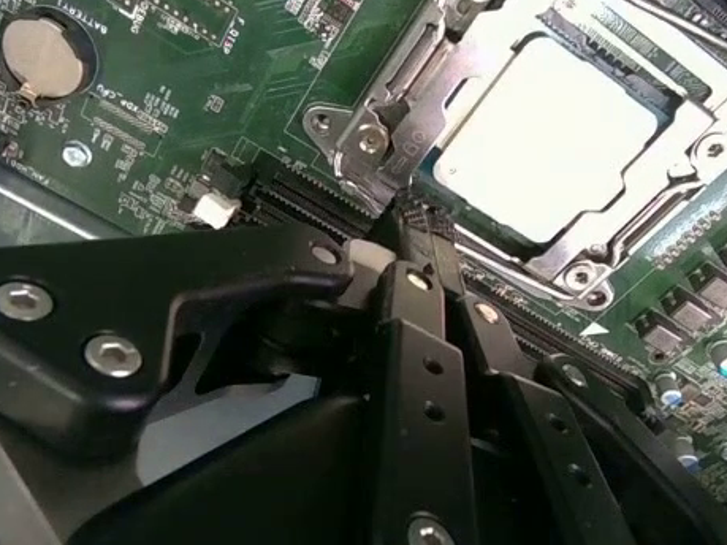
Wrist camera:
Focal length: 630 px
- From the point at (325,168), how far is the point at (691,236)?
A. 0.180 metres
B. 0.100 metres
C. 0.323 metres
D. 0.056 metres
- B.
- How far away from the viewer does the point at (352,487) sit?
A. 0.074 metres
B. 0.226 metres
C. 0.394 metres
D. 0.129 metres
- A.
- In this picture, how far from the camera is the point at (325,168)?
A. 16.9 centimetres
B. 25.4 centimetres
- A.
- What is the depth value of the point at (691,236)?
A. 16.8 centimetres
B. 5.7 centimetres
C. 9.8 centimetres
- A.
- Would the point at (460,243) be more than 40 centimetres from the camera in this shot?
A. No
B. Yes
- A.
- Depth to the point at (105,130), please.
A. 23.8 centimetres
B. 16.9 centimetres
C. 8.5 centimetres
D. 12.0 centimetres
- B.
